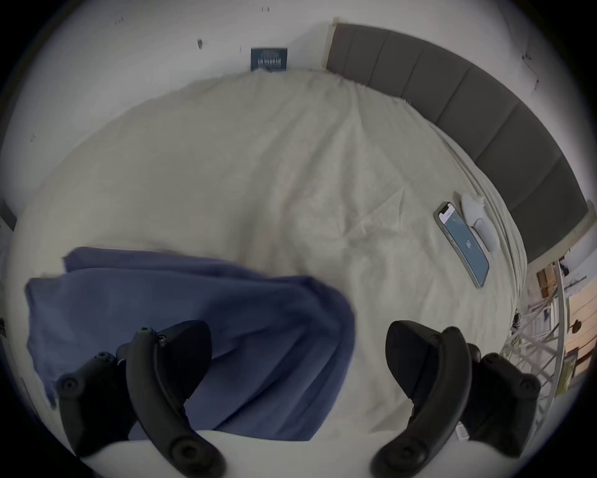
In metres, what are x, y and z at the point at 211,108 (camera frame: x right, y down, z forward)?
(-0.209, -0.315, 0.312)

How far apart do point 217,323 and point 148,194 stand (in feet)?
0.672

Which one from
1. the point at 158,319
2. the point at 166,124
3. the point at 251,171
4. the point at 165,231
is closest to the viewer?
the point at 158,319

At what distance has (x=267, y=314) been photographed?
5.82 inches

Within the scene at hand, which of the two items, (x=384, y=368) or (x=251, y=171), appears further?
(x=251, y=171)

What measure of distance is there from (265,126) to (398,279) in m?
0.318

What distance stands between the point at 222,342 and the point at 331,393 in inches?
4.23

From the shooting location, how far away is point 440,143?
1.061 feet

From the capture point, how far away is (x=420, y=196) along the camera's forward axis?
0.242 m

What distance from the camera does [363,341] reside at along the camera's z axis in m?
0.149

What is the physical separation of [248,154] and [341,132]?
0.573ft

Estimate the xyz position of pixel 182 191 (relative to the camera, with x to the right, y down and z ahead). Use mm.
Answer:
(-150, -63, 193)

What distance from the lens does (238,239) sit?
175 millimetres

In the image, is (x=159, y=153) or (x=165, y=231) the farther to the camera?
(x=159, y=153)

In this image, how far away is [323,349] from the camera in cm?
13.7

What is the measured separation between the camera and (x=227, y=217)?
0.605ft

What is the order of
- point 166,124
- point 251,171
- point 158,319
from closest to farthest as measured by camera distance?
1. point 158,319
2. point 251,171
3. point 166,124

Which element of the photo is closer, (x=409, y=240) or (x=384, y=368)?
(x=384, y=368)

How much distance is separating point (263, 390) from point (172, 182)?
0.880 feet

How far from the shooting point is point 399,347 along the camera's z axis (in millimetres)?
72

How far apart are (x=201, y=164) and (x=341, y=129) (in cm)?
25.2

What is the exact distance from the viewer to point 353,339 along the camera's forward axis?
14.2cm

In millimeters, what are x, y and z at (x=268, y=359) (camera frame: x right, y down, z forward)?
(-25, 101, 127)
